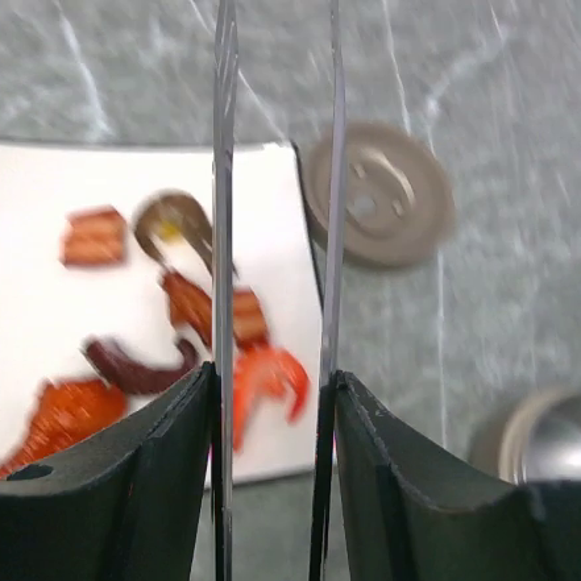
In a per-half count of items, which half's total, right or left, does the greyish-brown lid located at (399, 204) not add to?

left

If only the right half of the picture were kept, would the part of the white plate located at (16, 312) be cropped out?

yes

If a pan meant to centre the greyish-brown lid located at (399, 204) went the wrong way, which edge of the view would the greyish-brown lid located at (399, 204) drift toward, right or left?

right

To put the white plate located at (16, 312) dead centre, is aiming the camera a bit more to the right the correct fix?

no

